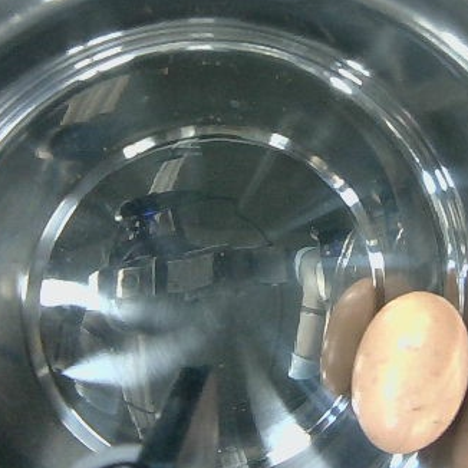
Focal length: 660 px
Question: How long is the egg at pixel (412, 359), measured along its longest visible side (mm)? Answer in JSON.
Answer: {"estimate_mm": 60}

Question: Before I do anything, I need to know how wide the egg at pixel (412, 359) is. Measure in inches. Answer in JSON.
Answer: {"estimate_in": 1.7}

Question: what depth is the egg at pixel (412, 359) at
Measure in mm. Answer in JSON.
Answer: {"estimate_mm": 242}

